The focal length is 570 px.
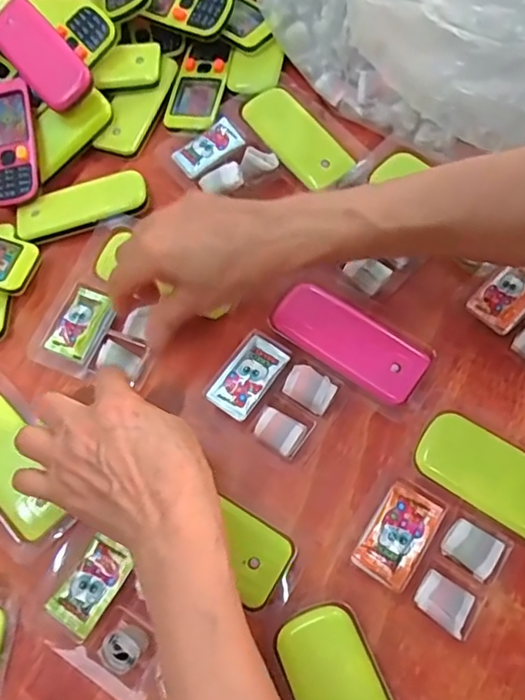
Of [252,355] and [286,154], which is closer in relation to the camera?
[252,355]

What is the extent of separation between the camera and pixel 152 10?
501mm

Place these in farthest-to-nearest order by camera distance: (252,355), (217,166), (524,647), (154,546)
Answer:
1. (217,166)
2. (252,355)
3. (524,647)
4. (154,546)

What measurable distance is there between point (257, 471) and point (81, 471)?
118 millimetres

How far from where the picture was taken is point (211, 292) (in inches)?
12.63

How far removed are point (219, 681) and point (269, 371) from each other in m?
0.190

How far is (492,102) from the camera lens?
37.7cm

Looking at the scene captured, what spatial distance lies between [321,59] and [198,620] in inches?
17.32

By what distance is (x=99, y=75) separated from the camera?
1.606 ft

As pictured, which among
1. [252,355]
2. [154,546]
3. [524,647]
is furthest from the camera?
[252,355]

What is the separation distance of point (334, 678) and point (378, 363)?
0.604 ft

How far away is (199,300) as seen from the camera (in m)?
0.327

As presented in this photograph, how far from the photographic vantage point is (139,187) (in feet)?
1.492

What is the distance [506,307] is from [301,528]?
0.195m

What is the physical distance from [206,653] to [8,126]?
17.22 inches

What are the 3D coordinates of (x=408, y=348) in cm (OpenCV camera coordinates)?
(9.6, -0.1, 37.5)

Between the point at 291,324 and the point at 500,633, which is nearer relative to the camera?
the point at 500,633

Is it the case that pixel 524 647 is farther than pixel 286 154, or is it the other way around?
pixel 286 154

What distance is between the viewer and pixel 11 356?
16.21 inches

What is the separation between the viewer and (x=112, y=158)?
483 mm

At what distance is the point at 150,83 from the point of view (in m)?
0.484

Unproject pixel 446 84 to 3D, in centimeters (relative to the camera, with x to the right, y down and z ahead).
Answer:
(12.1, -17.4, 38.0)

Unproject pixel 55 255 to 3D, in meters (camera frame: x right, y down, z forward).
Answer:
(-0.163, -0.074, 0.444)
